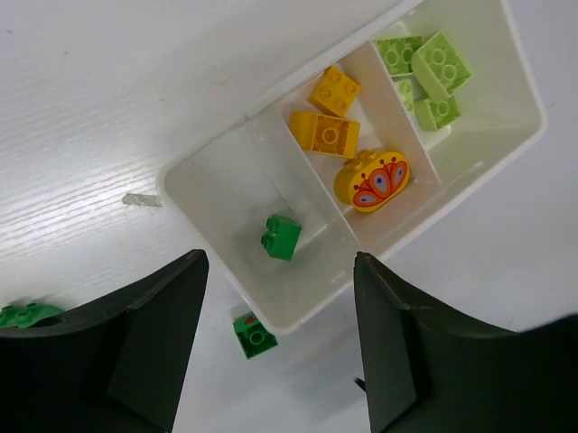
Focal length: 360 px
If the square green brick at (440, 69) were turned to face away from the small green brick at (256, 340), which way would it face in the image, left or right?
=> right
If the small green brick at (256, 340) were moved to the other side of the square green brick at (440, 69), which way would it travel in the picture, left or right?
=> right
